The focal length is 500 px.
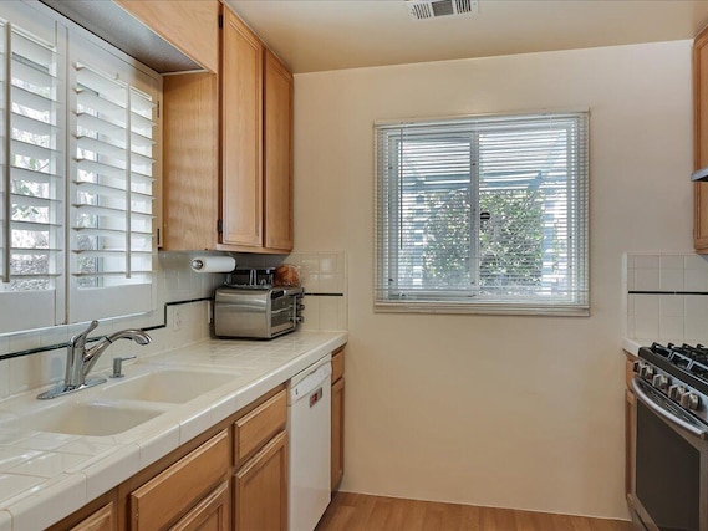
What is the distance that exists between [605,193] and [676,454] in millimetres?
1271

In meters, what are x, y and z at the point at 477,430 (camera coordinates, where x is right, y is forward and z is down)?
(0.66, 2.69, 0.89)

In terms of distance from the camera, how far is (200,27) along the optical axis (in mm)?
1933

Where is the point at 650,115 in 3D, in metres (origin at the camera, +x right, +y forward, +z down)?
(1.49, 2.53, -0.76)

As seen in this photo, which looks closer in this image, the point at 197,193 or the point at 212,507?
the point at 212,507

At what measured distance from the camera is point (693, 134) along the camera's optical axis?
2.49m

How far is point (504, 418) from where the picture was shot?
2666 millimetres

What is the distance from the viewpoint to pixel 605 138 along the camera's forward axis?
2571 mm

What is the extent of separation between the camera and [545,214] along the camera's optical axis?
103 inches

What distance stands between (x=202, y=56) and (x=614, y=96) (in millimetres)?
2020

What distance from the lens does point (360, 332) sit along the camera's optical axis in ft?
9.33

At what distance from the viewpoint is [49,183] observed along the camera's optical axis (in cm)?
151

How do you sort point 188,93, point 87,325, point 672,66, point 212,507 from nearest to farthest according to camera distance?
point 212,507
point 87,325
point 188,93
point 672,66

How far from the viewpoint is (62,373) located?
1.63 meters

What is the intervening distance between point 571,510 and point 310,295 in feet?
5.85

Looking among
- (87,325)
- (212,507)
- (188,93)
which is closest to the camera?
(212,507)

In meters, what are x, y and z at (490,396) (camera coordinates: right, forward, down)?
(0.73, 2.68, 0.70)

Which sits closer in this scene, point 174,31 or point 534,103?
point 174,31

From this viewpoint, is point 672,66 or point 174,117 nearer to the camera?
point 174,117

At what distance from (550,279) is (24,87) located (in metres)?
2.38

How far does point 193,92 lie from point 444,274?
1.55 m

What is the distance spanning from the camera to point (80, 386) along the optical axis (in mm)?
1570

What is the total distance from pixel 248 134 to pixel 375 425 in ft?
5.58
